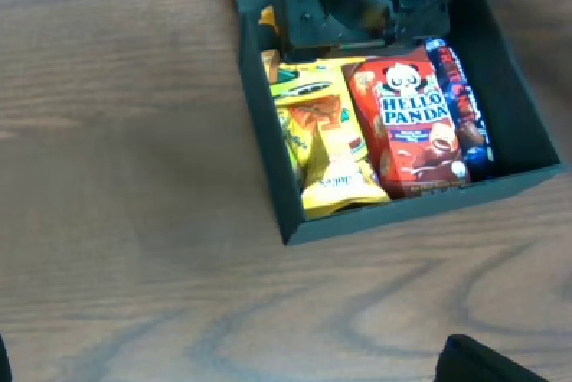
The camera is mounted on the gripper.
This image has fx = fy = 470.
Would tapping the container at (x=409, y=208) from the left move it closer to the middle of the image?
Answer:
No
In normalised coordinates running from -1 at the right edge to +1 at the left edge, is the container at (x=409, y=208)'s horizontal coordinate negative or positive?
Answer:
Negative
